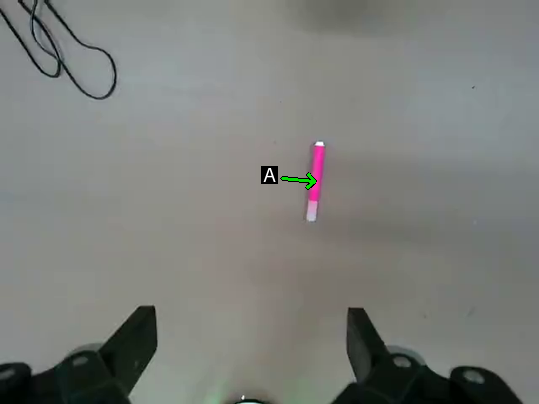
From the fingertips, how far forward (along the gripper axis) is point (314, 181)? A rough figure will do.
15 inches along the approach axis.
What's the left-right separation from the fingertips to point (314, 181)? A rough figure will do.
Roughly 3 inches right for point (314, 181).
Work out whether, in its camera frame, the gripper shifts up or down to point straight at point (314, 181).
Shift up.
